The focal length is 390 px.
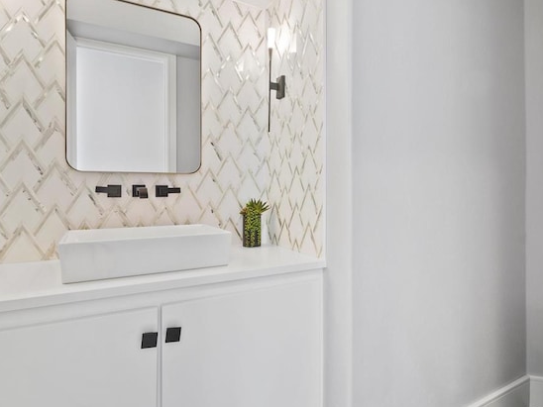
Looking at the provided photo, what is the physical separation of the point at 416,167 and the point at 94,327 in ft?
4.33

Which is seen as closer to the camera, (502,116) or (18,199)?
(18,199)

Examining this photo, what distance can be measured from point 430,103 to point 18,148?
5.42ft

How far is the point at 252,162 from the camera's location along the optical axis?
1.92 m

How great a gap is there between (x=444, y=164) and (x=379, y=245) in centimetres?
53

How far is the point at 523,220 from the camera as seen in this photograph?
2.09 meters

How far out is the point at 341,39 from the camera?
143cm

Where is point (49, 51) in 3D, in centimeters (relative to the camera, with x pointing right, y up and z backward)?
(-85, 58, -150)

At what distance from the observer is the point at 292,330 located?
57.1 inches

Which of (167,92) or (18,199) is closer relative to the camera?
(18,199)

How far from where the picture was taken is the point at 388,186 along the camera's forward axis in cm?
153

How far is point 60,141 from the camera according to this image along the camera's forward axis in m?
1.53

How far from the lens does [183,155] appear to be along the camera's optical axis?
176 centimetres

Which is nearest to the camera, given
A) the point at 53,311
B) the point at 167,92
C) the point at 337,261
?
the point at 53,311

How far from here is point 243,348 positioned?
53.1 inches

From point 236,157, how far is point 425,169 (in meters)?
0.87

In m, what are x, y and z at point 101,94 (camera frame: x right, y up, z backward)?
(-0.69, 0.45, -1.60)

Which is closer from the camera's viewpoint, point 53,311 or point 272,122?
point 53,311

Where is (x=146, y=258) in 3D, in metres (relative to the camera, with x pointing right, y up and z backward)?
(-0.40, -0.18, -1.24)

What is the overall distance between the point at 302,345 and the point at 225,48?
1.38 m

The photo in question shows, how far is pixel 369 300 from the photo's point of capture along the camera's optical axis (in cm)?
147

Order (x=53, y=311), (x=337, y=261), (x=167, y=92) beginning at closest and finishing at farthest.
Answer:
(x=53, y=311) < (x=337, y=261) < (x=167, y=92)

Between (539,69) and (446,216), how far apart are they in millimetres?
1108
